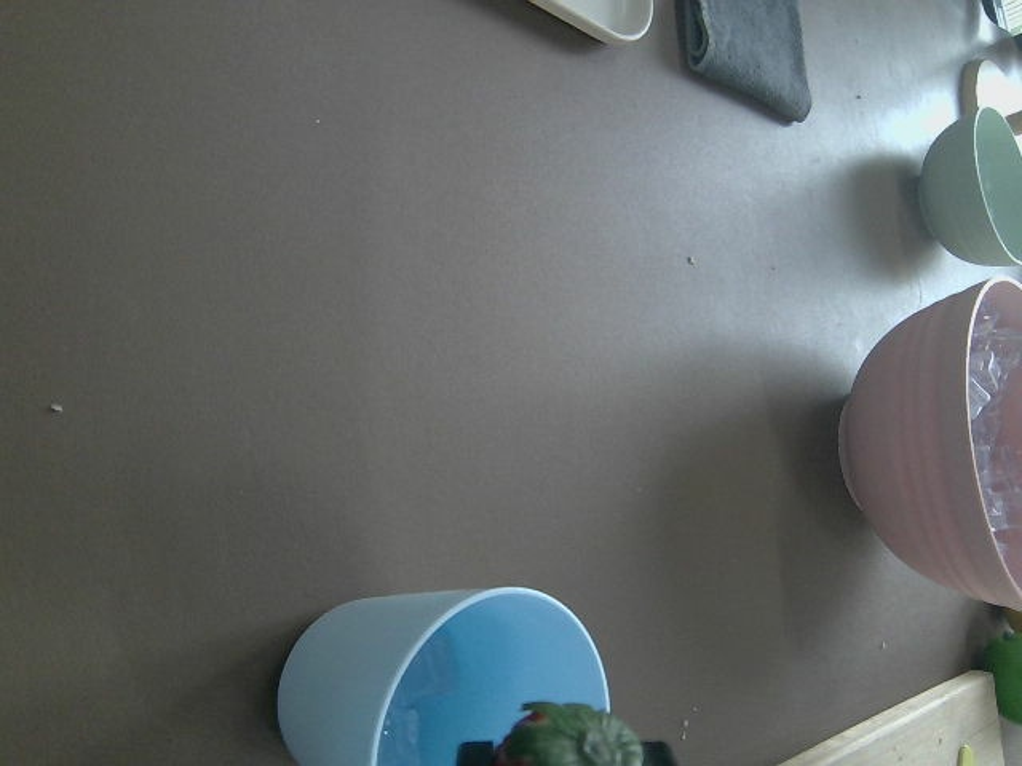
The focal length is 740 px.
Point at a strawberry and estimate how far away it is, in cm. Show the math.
Location: (574, 739)
Endpoints: (508, 734), (636, 734)
Size in the image = 636 − 508 = 128 px
True size ≈ 2.4 cm
Depth = focal length × true size / size in the image = 740 × 2.4 / 128 = 13.9 cm
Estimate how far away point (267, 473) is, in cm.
24.4
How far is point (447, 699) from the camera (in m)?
0.251
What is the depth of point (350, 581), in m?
0.258
